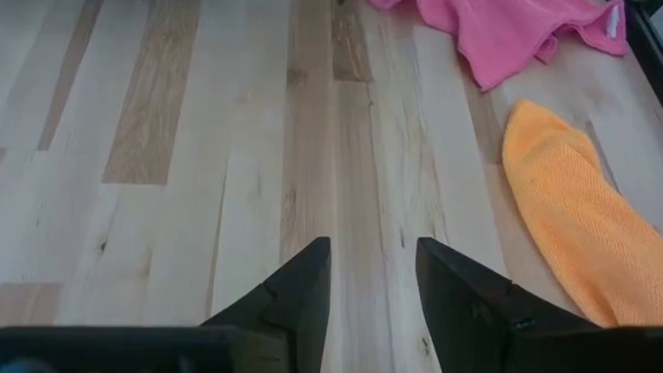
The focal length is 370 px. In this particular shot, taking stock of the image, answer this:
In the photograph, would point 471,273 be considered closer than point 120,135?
Yes

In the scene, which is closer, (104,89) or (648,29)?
(104,89)

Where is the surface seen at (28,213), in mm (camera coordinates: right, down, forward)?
(-213, 19, 264)

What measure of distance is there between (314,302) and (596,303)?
0.933 ft

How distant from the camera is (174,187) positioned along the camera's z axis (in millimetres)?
286

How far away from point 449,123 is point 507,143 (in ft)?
0.176

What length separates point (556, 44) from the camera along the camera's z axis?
416mm

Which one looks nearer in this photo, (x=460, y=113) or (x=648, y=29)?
(x=460, y=113)

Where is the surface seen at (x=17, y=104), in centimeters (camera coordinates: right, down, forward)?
(-25.1, -6.6, 30.1)

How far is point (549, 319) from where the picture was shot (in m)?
0.059

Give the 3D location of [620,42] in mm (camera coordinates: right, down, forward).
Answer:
(328, -164, 414)

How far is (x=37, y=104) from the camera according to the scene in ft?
0.994

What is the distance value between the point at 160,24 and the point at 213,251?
23.3 cm

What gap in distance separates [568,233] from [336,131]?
0.200 metres

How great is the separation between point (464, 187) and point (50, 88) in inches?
14.03

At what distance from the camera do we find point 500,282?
7.4cm

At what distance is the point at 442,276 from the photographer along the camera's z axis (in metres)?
0.084

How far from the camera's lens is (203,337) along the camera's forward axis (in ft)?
0.116

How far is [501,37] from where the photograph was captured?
1.295 feet

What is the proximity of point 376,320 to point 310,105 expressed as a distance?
0.623ft

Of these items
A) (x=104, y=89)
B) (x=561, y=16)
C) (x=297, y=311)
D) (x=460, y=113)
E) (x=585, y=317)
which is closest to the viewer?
(x=297, y=311)

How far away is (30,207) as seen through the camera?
266 millimetres

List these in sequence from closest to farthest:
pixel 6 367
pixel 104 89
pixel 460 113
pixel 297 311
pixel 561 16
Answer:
1. pixel 6 367
2. pixel 297 311
3. pixel 104 89
4. pixel 460 113
5. pixel 561 16
